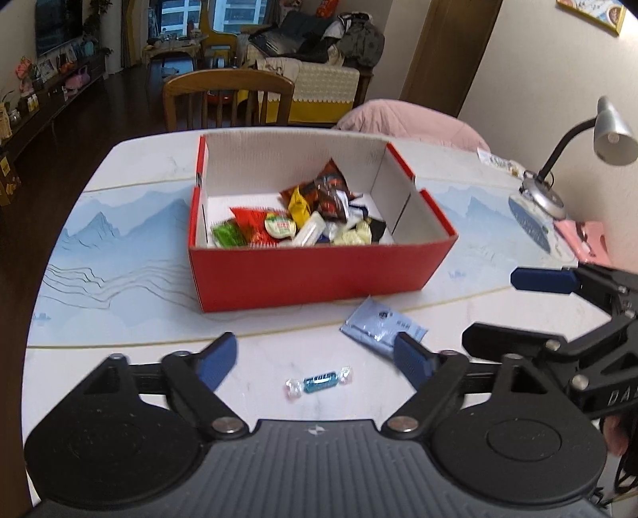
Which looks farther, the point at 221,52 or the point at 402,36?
the point at 221,52

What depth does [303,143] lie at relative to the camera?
40.8 cm

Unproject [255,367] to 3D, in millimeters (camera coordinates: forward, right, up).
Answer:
(288, -61, -104)

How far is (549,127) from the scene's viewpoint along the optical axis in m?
0.75

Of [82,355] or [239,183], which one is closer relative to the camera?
[82,355]

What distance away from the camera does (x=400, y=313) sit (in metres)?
0.34

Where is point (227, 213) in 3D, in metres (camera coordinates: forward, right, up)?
(0.418, -0.128, 0.076)

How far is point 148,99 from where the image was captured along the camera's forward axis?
2.38m

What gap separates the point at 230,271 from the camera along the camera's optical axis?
0.26 meters

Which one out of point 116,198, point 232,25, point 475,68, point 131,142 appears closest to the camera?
point 116,198

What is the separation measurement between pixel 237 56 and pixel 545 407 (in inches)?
176.34

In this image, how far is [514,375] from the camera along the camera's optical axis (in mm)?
76

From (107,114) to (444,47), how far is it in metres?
3.12

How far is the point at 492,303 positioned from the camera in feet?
1.32

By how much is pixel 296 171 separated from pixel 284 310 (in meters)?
0.22

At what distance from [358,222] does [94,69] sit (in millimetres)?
4343

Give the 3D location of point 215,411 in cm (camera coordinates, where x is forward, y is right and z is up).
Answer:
(6.4, -2.5, -3.6)

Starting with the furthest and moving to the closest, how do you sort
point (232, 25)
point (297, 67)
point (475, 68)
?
1. point (232, 25)
2. point (475, 68)
3. point (297, 67)

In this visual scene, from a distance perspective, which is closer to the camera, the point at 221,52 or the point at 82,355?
the point at 82,355

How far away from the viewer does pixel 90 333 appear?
10.38 inches

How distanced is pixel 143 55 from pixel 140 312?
371.3cm

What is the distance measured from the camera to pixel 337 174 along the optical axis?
415 mm

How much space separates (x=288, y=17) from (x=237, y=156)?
4361mm
